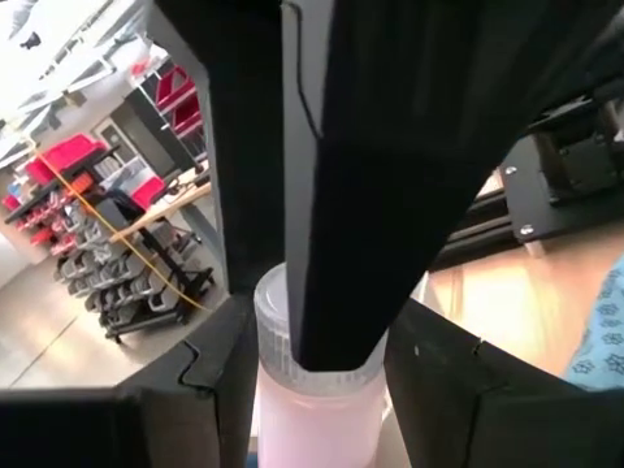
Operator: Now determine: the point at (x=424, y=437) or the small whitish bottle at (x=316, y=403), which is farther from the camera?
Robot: The small whitish bottle at (x=316, y=403).
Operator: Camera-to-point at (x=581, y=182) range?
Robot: 33 centimetres.
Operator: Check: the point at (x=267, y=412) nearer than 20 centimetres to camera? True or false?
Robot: True.
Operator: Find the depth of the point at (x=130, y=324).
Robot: 292 centimetres.
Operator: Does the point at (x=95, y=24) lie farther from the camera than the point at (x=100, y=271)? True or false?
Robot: True.
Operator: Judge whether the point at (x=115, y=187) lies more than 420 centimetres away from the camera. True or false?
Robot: False.
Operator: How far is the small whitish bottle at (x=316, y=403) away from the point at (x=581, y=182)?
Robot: 32 centimetres.
